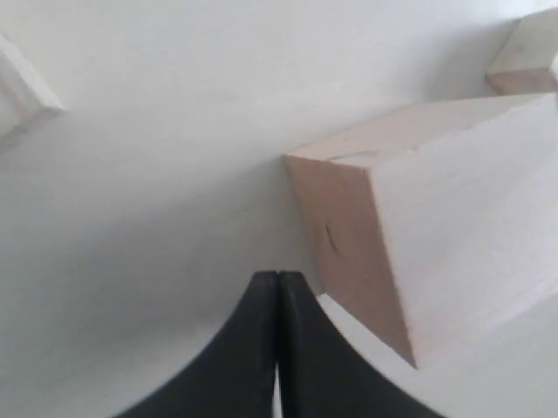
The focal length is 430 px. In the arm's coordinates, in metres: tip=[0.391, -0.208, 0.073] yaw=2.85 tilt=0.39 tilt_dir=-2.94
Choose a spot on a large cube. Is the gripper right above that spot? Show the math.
Large cube: pixel (429, 202)
Spot straight below the gripper: (216, 225)
Gap right in the picture ≈ 0.055 m
Gap up in the picture ≈ 0.023 m
Picture right, in the arm's axes = (cos(yaw), sin(yaw)) = (cos(2.85), sin(2.85)) = (-0.958, 0.287)
Picture up, in the arm's axes = (-sin(yaw), cos(yaw)) = (-0.287, -0.958)
Move = gap right * picture right + gap up * picture up = 0.055 * (-0.958, 0.287) + 0.023 * (-0.287, -0.958) = (-0.059, -0.006) m
Goal = tip + move = (0.391, -0.208) + (-0.059, -0.006) = (0.332, -0.214) m
Length of the move = sqrt((-0.059)^2 + (-0.006)^2) = 0.059 m
Lined up (within 0.02 m)? 0.059 >= 0.02, so no
